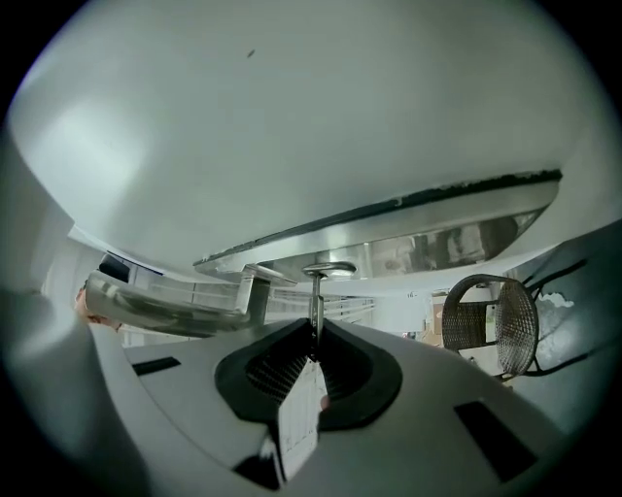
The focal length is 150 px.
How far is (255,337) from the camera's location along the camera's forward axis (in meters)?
0.072

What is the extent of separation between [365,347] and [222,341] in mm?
76

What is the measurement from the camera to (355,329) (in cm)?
8.2

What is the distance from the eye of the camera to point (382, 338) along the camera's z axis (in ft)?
0.227

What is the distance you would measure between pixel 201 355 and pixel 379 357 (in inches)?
3.25

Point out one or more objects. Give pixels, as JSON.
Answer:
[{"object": "black wire-mesh chair", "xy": [491, 325]}, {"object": "white paper tag", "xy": [303, 413]}, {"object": "steel lever handle", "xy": [166, 306]}, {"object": "white door", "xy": [293, 117]}, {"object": "brushed steel lock plate", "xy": [428, 238]}]

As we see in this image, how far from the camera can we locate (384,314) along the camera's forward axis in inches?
162.45

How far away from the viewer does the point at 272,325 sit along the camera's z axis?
0.090 metres

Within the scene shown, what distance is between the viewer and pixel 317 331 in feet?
0.311

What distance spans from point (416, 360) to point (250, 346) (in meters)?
0.081

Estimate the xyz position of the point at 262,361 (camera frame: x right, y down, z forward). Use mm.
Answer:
(-26, 58, 61)

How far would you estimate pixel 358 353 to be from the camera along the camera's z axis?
0.064 metres

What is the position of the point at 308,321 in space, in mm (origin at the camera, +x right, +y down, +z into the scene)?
(-4, 53, 97)

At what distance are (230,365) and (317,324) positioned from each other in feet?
0.201

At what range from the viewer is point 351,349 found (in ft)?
0.223
